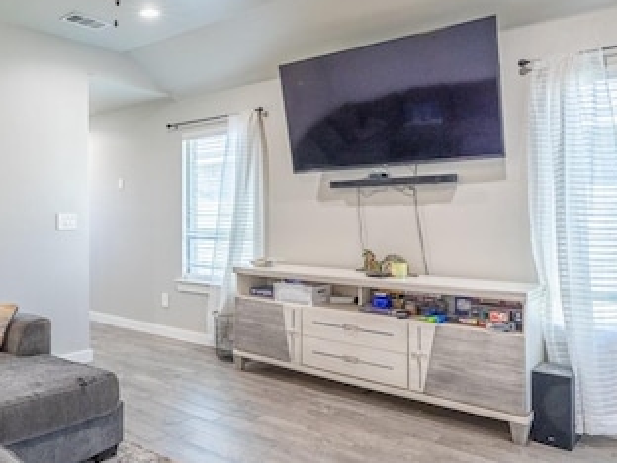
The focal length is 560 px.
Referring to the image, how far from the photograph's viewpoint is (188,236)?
5.33m

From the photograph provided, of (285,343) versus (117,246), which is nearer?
(285,343)

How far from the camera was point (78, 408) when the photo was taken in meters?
2.40

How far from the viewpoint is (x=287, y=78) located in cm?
422

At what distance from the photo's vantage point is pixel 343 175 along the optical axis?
14.5 ft

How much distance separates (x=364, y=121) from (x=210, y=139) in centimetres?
173

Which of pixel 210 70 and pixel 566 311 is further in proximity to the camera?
pixel 210 70

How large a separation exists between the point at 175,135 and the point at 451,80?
2705 mm

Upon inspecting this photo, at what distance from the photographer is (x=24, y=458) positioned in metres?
2.22

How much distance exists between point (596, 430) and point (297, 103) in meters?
2.69

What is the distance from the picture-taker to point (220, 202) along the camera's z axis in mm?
4923

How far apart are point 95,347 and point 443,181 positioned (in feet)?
10.5

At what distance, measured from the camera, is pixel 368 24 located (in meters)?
3.96

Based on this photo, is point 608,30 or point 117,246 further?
point 117,246

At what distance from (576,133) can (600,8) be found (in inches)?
27.8

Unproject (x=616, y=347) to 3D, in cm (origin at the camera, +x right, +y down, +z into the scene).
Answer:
(156, 61, 340)

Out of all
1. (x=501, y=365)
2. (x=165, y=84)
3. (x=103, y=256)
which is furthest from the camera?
(x=103, y=256)

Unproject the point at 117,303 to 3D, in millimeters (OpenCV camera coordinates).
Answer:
(-2088, 791, 5790)

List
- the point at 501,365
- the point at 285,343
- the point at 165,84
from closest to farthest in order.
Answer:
the point at 501,365
the point at 285,343
the point at 165,84

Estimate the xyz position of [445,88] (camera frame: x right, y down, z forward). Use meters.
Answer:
(0.80, -0.89, 3.69)

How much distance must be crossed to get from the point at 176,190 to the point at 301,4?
2266 millimetres

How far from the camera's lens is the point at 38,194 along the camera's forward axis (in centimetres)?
390

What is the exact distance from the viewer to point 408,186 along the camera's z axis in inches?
162
